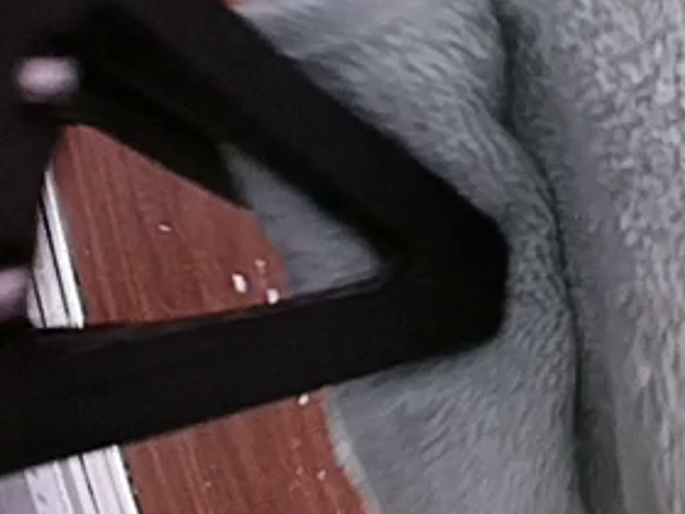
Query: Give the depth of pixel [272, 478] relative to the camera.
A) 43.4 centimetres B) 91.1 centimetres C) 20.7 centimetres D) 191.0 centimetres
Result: C)
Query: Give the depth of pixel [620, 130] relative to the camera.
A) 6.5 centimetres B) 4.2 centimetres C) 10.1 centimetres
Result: C)
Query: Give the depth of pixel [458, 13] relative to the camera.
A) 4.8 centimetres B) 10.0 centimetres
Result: B)
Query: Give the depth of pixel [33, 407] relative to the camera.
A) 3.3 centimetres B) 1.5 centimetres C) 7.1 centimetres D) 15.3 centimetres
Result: C)
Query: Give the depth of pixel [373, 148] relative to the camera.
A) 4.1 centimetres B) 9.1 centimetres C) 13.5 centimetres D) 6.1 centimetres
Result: B)
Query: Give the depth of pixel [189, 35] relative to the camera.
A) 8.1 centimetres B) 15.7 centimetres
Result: A)
